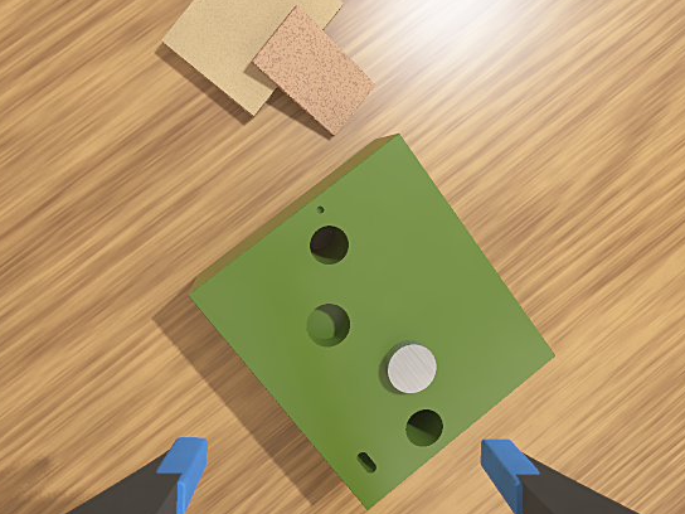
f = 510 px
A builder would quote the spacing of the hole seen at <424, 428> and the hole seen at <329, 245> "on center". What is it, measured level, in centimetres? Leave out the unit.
13.8
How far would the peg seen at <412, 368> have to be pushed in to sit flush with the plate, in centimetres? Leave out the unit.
0.9
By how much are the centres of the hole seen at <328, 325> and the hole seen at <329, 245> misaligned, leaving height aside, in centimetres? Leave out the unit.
5.1
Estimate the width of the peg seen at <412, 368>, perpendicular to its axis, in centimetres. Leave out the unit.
3.2
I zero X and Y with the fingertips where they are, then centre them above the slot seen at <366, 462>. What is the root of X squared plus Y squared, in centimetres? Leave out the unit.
11.3
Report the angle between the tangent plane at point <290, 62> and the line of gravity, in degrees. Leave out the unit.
75
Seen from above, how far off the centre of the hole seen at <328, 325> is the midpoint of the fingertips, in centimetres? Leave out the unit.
2.3
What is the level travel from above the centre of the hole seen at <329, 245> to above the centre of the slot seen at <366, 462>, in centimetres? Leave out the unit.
14.5
